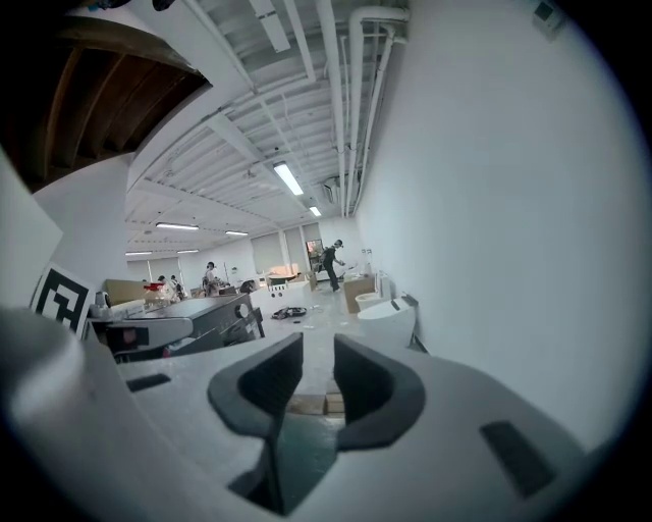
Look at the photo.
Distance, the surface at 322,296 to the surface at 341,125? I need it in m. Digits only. 3.782
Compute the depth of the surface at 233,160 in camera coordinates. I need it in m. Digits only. 1.908
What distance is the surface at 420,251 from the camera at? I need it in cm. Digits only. 132.2
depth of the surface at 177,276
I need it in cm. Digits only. 411.2
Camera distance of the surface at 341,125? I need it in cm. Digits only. 129.4
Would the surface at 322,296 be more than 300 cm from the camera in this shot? Yes
